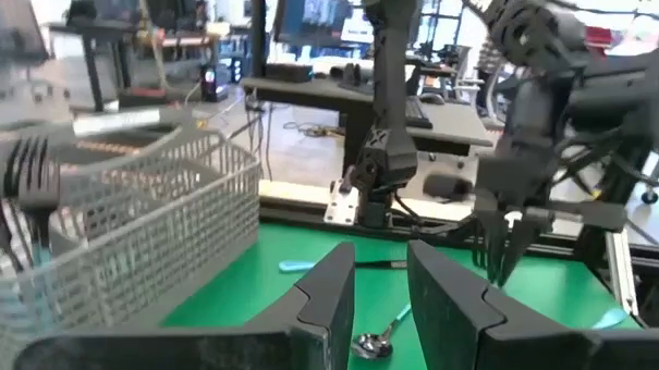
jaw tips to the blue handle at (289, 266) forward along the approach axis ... 13.3 in
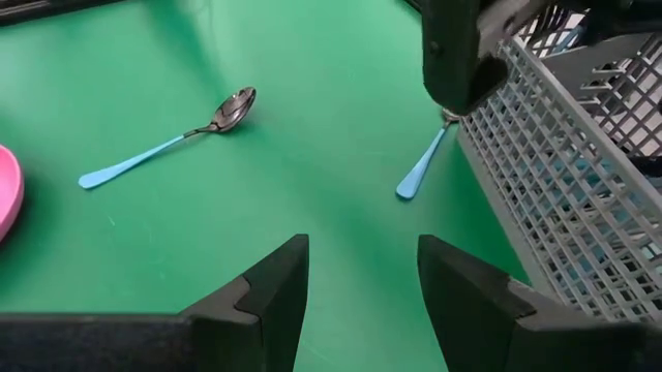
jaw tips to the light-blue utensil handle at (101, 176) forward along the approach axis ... 8.9 in
